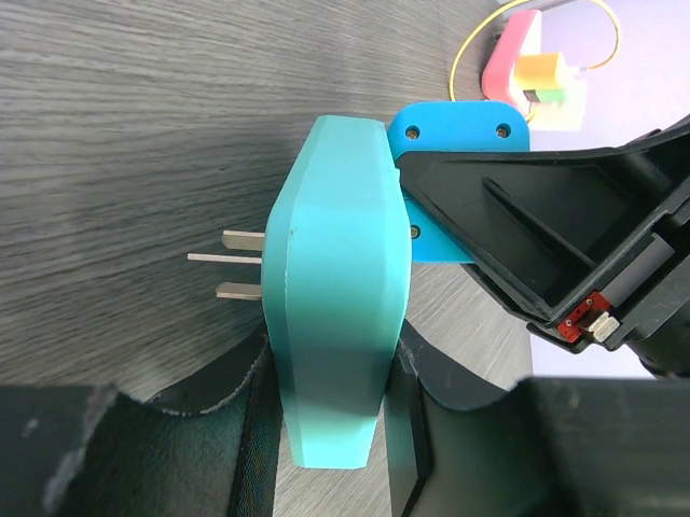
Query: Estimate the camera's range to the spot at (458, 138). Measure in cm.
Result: The spot at (458, 138) sits 16.6 centimeters from the camera.
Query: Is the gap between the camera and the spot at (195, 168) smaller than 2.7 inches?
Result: no
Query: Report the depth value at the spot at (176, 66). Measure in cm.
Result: Seen from the camera, the spot at (176, 66) lies at a depth of 15.2 centimeters.
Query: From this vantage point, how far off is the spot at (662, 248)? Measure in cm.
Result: The spot at (662, 248) lies at roughly 14.0 centimeters from the camera.
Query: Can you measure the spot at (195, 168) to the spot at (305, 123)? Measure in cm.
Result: As the crow flies, the spot at (195, 168) to the spot at (305, 123) is 7.3 centimeters.
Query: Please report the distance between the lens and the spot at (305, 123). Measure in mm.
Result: The spot at (305, 123) appears at a camera distance of 211 millimeters.
